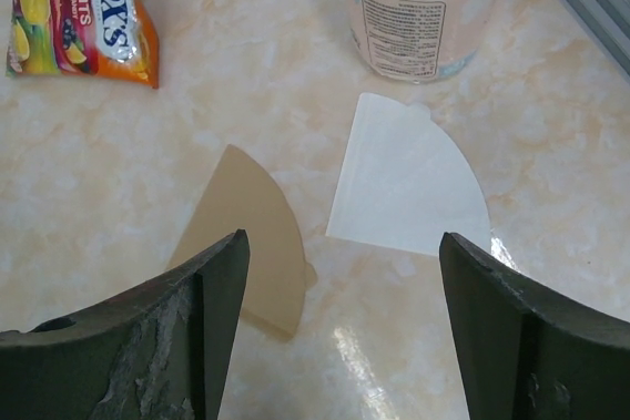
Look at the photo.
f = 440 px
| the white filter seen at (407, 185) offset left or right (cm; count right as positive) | 4.3 |
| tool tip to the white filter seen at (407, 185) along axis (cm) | 12.5 |
